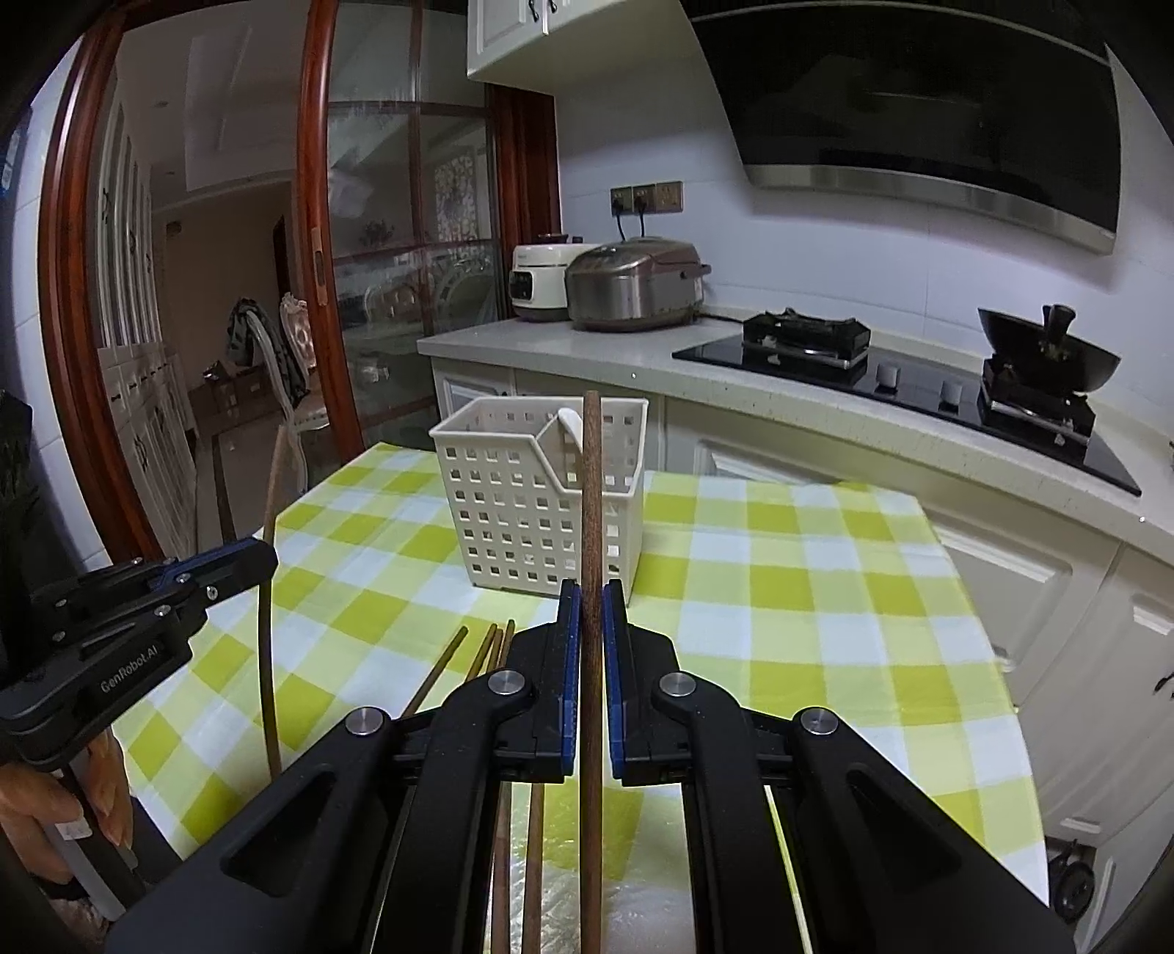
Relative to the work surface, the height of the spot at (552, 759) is 7.3 in.
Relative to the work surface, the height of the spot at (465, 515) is 3.0 in.
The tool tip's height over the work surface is 6.4 in.
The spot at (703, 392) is 2.9 in above the work surface.
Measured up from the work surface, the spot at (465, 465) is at 4.8 in.
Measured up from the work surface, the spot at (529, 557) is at 1.6 in.
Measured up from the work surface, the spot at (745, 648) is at 0.0 in.
